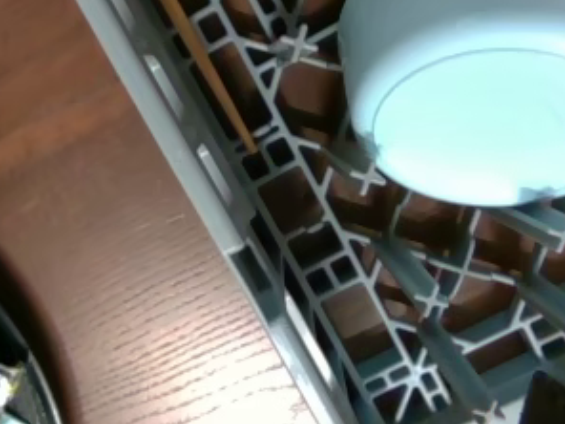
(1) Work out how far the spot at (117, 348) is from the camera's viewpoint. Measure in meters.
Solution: 0.337
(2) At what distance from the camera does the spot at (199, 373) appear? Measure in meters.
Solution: 0.343
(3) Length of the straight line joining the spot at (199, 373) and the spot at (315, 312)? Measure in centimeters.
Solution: 8.0
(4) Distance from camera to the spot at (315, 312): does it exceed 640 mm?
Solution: no
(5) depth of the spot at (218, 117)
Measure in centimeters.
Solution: 29.6
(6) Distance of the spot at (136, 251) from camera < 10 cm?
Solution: no
